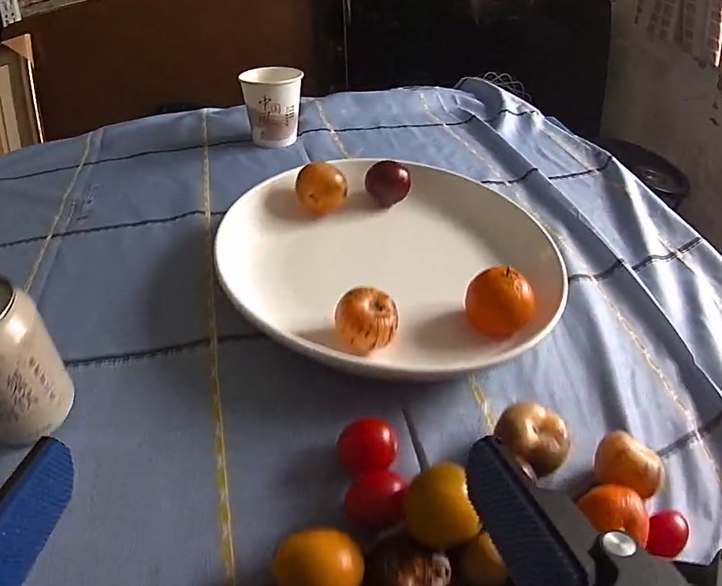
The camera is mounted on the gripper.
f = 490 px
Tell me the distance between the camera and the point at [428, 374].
Approx. 0.255 m
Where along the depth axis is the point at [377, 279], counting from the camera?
Approx. 0.359 m
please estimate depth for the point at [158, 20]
Approx. 1.061 m
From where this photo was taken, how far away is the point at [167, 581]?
Approx. 0.186 m
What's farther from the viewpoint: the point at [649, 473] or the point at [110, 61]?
The point at [110, 61]
